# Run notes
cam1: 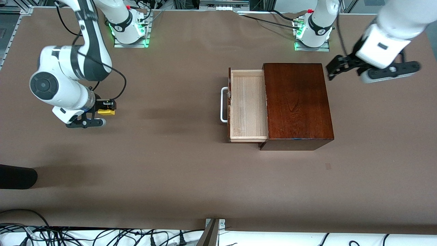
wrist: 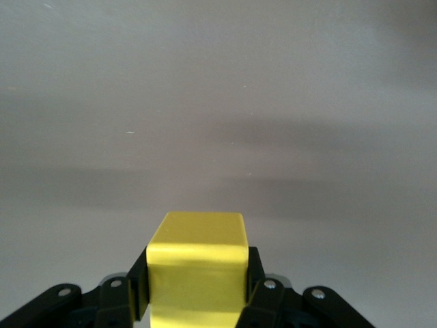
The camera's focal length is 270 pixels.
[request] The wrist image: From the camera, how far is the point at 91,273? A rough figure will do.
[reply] About 15 inches.
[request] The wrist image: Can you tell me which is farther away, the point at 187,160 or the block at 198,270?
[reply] The point at 187,160.
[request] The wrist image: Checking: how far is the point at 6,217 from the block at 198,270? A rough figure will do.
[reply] About 13 inches.
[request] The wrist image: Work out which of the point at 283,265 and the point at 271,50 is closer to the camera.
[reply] The point at 271,50.
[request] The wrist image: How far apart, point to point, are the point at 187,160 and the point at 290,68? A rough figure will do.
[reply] About 6 inches.
